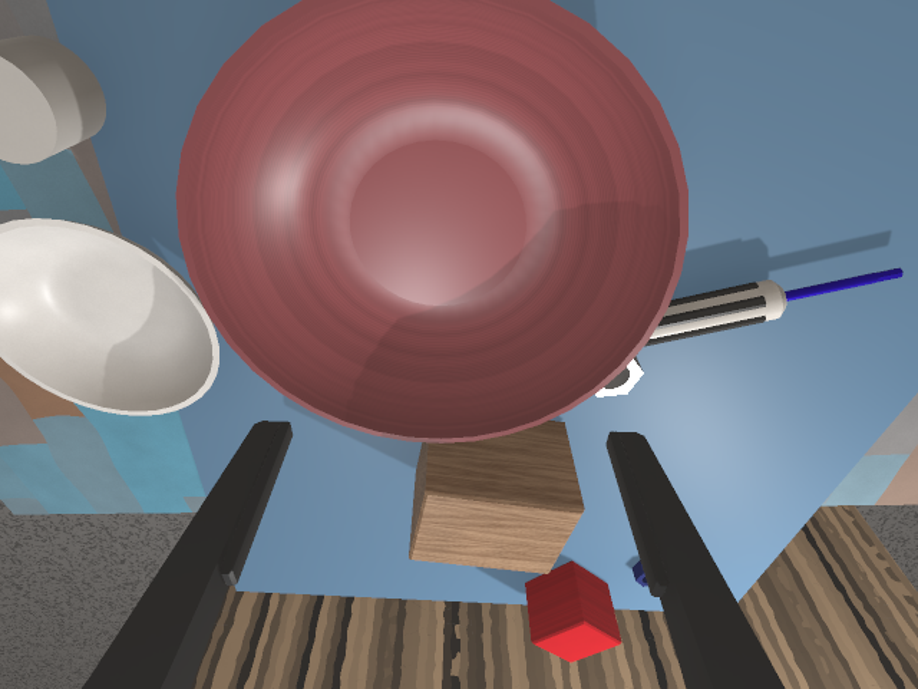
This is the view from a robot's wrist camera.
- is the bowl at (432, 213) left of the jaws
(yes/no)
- yes
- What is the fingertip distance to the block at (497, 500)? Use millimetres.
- 141 millimetres
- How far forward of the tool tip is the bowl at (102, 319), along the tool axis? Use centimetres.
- 12.5 centimetres
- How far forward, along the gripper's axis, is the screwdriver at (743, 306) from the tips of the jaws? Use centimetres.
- 11.4 centimetres
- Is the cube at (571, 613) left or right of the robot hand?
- right
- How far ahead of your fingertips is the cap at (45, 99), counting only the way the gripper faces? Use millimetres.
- 98 millimetres
